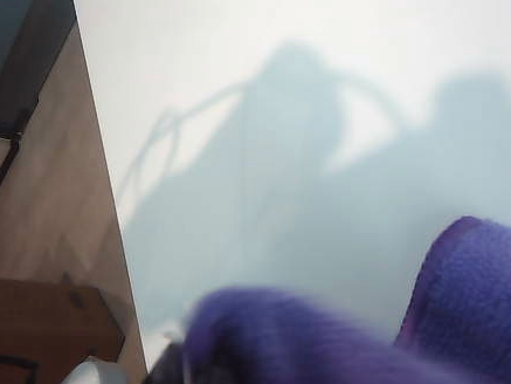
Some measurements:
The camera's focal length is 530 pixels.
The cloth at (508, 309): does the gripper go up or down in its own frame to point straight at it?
Down.
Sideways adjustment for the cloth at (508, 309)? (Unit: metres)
Right by 0.072 m.
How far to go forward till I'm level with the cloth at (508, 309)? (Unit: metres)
0.028 m.
